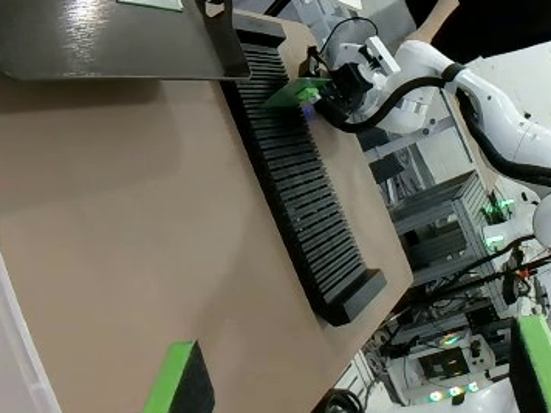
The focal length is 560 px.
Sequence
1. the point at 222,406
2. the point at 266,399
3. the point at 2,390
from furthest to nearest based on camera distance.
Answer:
the point at 266,399 → the point at 222,406 → the point at 2,390

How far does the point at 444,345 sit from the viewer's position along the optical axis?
109.47 inches

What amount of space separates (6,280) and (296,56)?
815mm

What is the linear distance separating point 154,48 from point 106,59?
8.5 centimetres

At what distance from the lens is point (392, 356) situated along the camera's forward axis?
2956 mm

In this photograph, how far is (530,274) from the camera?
248.9 centimetres

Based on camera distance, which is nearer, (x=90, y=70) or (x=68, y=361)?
(x=68, y=361)

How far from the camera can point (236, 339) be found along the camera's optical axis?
2.069 ft

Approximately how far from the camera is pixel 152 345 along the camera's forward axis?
0.525 m

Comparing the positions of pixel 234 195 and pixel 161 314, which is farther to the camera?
pixel 234 195

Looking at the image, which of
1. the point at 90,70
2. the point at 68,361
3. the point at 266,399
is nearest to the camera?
the point at 68,361

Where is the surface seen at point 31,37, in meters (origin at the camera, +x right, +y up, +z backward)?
(-0.221, 0.146, -0.455)

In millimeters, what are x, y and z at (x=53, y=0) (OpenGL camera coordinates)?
(-219, 194, -490)

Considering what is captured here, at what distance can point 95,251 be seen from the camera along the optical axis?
1.664 ft

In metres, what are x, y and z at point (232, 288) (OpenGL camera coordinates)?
(-0.051, -0.097, -0.659)

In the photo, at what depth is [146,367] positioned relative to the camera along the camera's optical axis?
507mm

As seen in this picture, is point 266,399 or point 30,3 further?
point 266,399

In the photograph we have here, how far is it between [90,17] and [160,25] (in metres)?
0.118

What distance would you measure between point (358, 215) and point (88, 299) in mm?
625

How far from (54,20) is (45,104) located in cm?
8.0

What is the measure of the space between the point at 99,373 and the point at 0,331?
16.2cm

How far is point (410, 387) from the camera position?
117.48 inches

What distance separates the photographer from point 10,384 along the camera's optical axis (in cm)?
32.0
